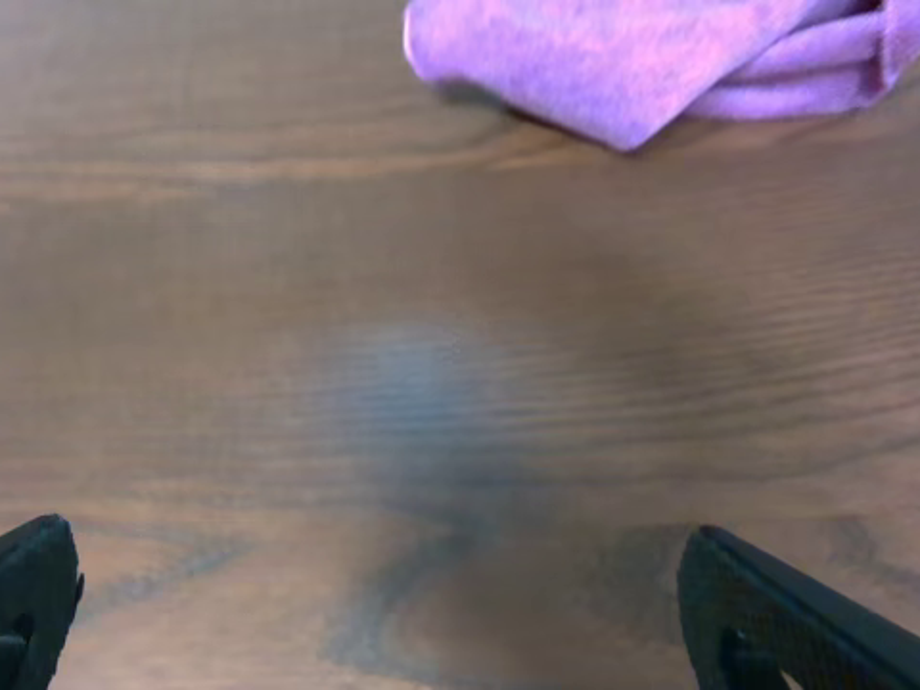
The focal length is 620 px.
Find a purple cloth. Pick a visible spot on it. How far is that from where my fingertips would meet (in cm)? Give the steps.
Where the fingertips would meet: pixel (370, 570), depth ≈ 9.5 cm
Purple cloth: pixel (610, 66), depth ≈ 26.7 cm
Ahead = object depth - fingertip depth = 26.7 - 9.5 = 17.2 cm
Right of the fingertips ≈ 10.3 cm
Down from the fingertips ≈ -15.4 cm
Total distance = √(ahead² + right² + down²) = √(17.2² + 10.3² + (-15.4)²) = 25.3 cm
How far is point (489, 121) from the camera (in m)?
0.33
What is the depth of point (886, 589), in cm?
19.8
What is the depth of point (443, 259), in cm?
28.3
